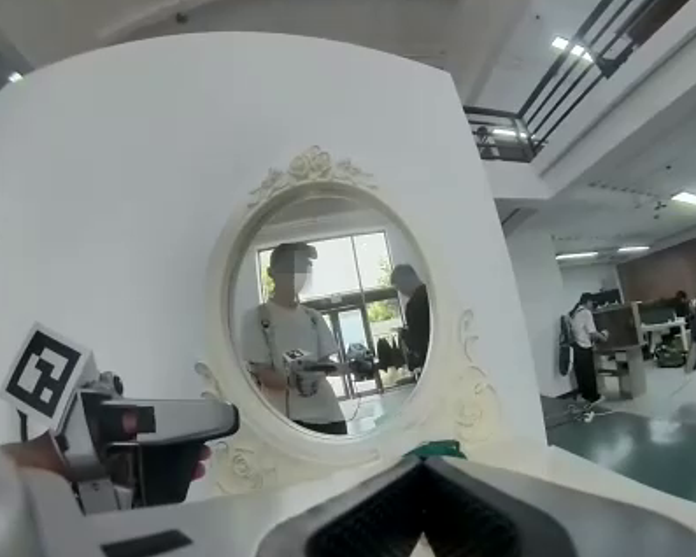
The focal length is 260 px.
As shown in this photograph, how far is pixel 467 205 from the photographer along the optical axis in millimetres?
625

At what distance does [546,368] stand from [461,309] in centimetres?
356.6

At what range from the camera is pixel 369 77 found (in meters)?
0.755

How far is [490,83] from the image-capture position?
3200mm

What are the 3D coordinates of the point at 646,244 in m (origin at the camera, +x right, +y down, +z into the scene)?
(5.262, -0.907, 2.919)

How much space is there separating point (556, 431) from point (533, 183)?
2573 millimetres

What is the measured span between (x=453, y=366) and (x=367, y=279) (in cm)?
26.7

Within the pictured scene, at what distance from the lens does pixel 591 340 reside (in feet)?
7.955

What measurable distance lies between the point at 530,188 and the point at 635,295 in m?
3.513

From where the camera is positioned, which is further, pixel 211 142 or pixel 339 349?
pixel 211 142

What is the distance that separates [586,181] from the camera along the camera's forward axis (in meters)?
1.886

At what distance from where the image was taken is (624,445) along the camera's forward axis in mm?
1033

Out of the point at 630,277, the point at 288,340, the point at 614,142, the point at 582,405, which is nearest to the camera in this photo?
the point at 288,340

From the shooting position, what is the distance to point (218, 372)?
0.527 metres

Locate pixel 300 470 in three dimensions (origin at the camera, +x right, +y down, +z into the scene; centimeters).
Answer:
(-11.7, 37.6, 46.6)

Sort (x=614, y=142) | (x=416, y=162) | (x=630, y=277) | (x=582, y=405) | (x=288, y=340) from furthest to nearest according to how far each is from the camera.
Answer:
(x=630, y=277) → (x=582, y=405) → (x=614, y=142) → (x=416, y=162) → (x=288, y=340)

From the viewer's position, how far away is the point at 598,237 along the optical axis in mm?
3278

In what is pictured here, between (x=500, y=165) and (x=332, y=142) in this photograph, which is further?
(x=500, y=165)

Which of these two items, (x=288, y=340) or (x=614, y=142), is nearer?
(x=288, y=340)

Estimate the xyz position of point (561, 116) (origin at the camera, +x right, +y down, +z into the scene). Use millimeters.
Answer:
(1965, -1749, 1927)

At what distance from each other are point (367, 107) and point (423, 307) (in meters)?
0.577

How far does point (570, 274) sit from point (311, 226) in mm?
4685

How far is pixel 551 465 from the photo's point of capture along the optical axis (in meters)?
0.377
